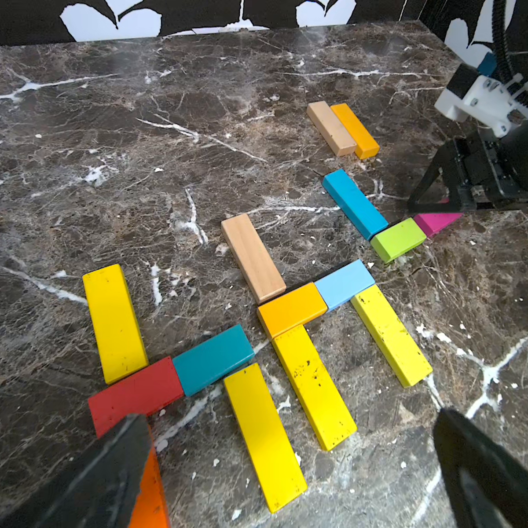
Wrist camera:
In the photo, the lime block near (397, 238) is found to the right of the gripper.
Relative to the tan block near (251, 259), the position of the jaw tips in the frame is lower.
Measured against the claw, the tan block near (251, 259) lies left.
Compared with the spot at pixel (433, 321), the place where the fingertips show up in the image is lower.
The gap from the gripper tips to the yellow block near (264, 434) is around 0.15 m.
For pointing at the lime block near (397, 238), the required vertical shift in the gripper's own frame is down.
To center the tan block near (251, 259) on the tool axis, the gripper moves 0.03 m left and 0.05 m down.
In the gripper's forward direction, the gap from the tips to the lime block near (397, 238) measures 0.24 m.
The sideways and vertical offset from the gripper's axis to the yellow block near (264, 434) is 0.02 m left and 0.12 m down.
